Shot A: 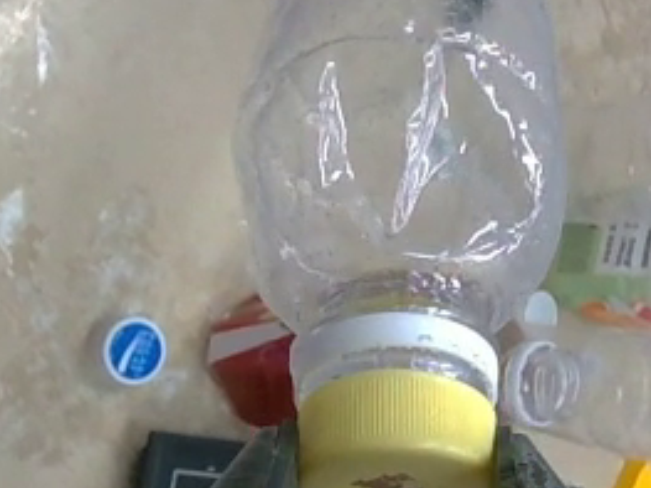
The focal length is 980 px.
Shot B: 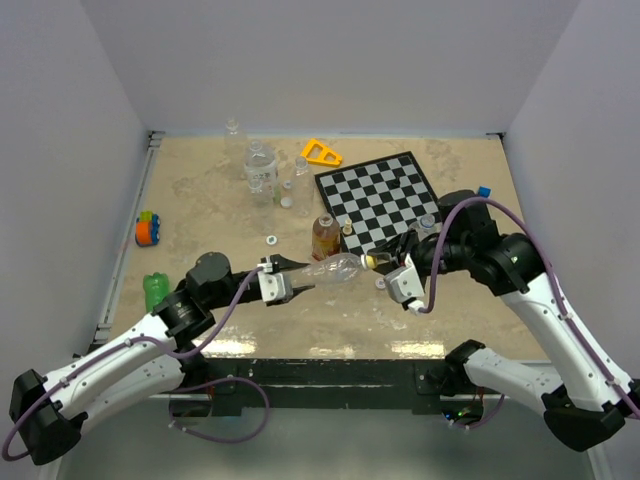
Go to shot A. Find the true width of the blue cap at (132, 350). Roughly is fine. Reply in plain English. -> 3 cm or so.
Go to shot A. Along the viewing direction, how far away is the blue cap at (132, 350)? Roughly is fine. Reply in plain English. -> The blue cap at (132, 350) sits about 41 cm away.
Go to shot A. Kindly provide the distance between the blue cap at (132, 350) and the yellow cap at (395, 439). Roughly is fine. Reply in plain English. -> Close to 30 cm.
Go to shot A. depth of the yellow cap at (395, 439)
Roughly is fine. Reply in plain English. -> About 13 cm.
